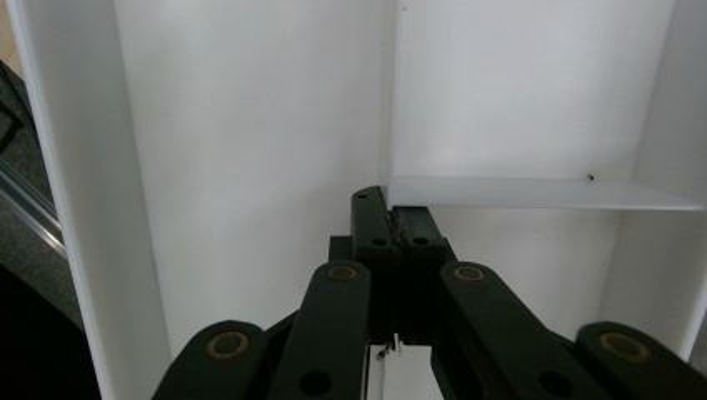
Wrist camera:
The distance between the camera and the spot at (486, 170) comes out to 17 cm.
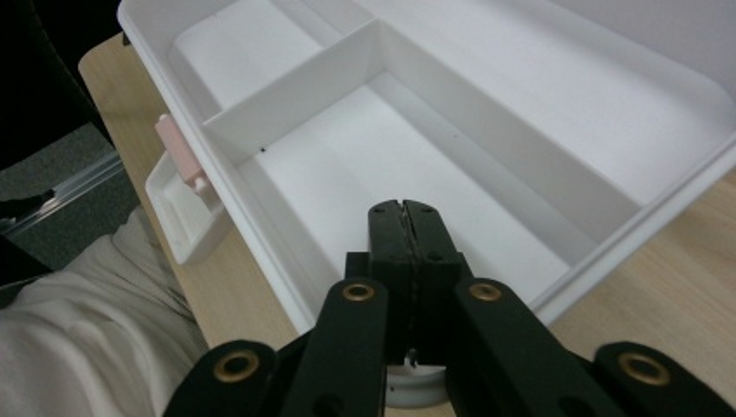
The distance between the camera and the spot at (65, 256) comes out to 103 cm.
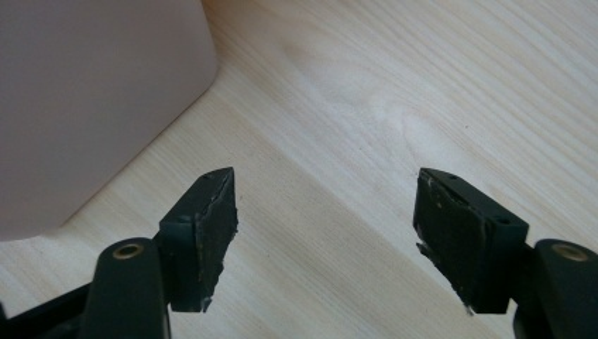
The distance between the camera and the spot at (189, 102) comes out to 18 cm.
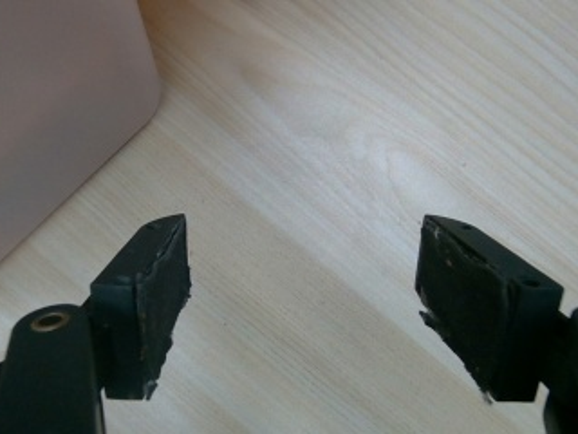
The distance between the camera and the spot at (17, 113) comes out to 11 cm.
